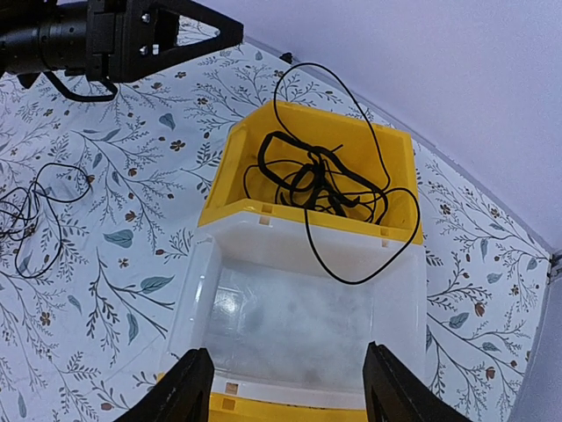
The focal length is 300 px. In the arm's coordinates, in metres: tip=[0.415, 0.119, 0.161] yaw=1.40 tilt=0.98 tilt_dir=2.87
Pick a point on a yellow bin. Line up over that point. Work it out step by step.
Yellow bin: at (327, 129)
Where the gripper would land: (261, 365)
Offset right in the image ~ 0.056 m
Offset up in the image ~ 0.200 m
Image right, in the arm's axes = (cos(yaw), sin(yaw)) = (cos(1.40), sin(1.40)) = (0.170, 0.985)
Image up, in the arm's axes = (-sin(yaw), cos(yaw)) = (-0.985, 0.170)
Move = offset right * image right + offset up * image up = 0.056 * (0.170, 0.985) + 0.200 * (-0.985, 0.170) = (-0.187, 0.089) m
Goal = tip + move = (0.415, 0.119) + (-0.187, 0.089) = (0.228, 0.208) m
Length of the move = sqrt((-0.187)**2 + 0.089**2) = 0.207 m
Lined up before moving (within 0.02 m)? 0.207 >= 0.02, so no
